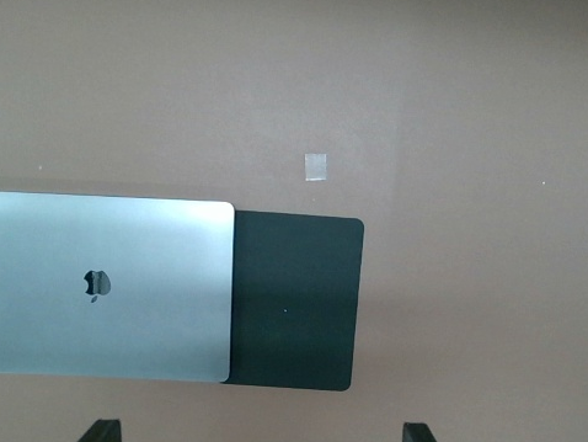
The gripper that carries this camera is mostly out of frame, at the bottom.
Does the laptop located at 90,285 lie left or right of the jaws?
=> Left
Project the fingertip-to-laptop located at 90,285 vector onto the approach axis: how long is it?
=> Roughly 37.6 centimeters
